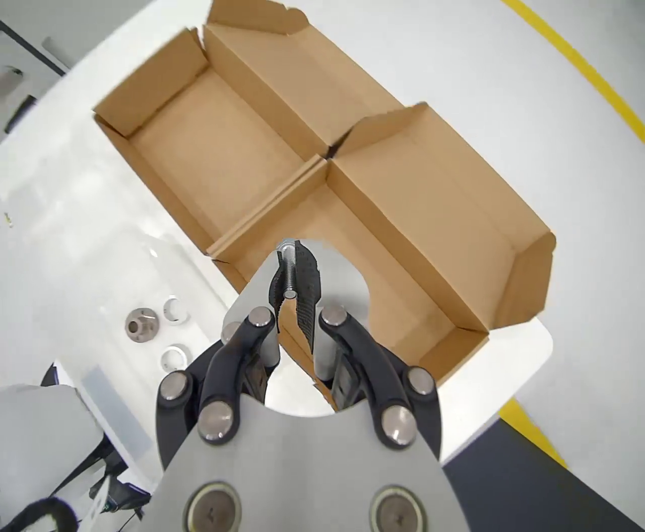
Please compare point 50,207 and point 511,340 and say which is nearer to the camera.

point 511,340

Point 86,377 and point 511,340: distance? Answer in millimeters. No need to be exact. Just the number.

700

Judging from the image, how far is point 93,320 from point 337,139? Answer in millimeters. No need to be exact. Just the number.

496

Are the camera and point 337,139 more than 700 millimetres apart? True or false?

False

whether point 86,377 is farther from the viewer than point 76,40
True or false?

False

